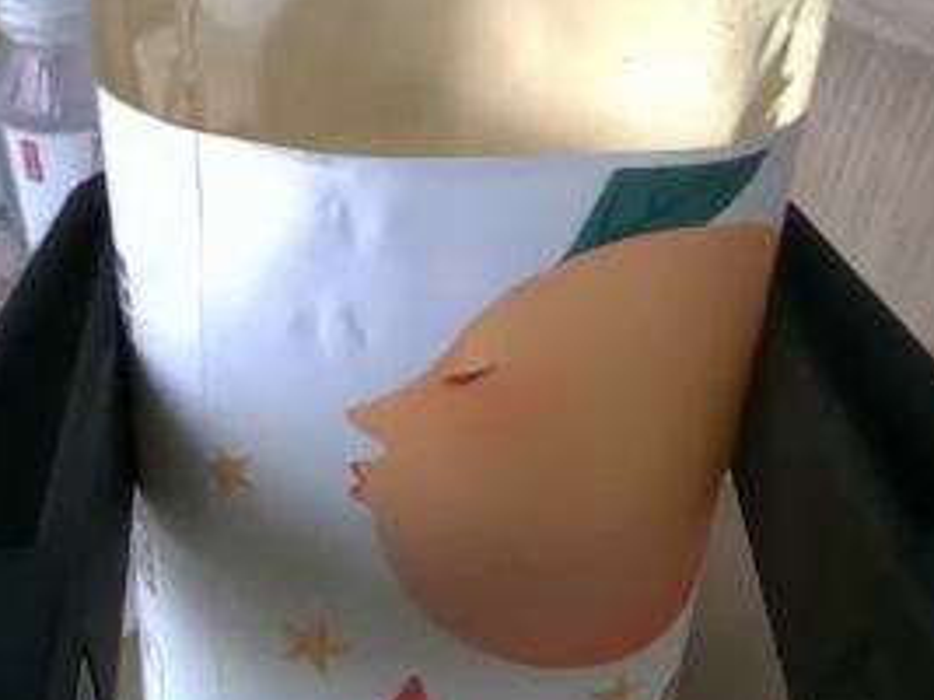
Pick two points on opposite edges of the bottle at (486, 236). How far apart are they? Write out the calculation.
Real size: about 5.4 cm
Opposite edges: (117, 236), (774, 236)
Size in the image = 774 - 117 = 657 px
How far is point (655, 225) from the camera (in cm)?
8.5
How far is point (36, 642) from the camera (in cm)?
7.2
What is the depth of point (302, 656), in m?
0.10
